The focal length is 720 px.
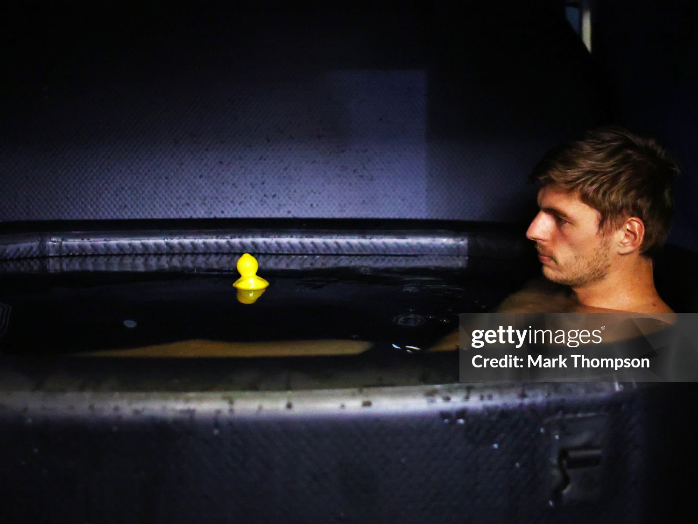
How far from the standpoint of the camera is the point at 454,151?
299 centimetres

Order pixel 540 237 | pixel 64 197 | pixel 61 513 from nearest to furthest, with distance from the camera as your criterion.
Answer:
pixel 61 513
pixel 540 237
pixel 64 197

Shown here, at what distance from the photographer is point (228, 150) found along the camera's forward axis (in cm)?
302

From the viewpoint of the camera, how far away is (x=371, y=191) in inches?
119

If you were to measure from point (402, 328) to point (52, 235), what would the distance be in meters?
1.33

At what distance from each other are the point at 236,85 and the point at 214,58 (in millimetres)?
158

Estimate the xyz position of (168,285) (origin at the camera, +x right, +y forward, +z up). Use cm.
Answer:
(-54, 219, -7)

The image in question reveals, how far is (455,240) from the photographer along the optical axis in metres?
2.40

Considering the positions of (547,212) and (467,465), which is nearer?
(467,465)

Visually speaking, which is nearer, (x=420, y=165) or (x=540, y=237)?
(x=540, y=237)

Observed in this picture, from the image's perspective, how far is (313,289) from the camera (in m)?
2.12

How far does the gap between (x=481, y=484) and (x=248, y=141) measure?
7.49ft

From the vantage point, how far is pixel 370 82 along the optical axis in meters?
3.05

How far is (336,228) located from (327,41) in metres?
1.02

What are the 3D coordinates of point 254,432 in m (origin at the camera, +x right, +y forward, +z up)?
(-0.12, 0.93, -0.22)

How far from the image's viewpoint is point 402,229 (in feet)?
8.06

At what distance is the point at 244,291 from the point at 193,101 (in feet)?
4.21

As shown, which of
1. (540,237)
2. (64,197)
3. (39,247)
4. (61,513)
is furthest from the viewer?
(64,197)

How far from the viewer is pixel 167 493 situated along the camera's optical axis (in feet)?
3.08

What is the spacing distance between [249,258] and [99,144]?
1.27 metres

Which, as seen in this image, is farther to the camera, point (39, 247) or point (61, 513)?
point (39, 247)

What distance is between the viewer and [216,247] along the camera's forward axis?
2498mm

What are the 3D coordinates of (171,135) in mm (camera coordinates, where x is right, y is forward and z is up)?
(-741, 3024, 527)
